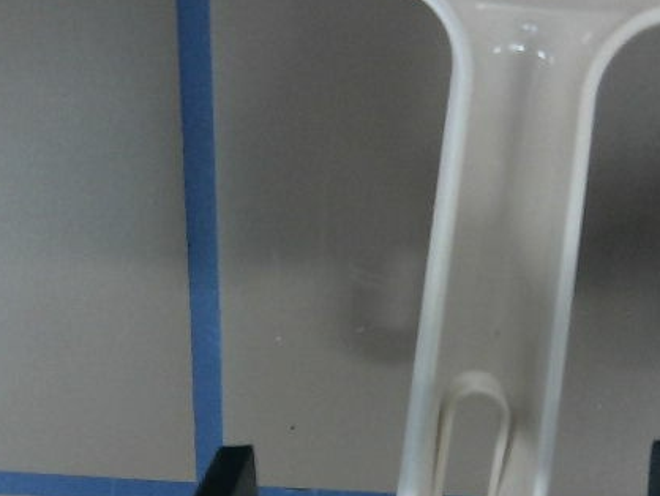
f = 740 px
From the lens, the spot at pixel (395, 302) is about 23.9 cm away.
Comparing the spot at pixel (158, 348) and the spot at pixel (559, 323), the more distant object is the spot at pixel (158, 348).
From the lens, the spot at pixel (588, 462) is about 24.3 cm away.
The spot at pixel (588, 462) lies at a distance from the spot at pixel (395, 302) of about 8.7 cm.
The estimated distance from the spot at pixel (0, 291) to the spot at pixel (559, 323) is 18.4 cm.
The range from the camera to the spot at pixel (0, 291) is 25.4 cm.
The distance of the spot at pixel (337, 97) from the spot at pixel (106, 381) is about 12.4 cm.
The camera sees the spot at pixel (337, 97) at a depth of 22.7 cm.
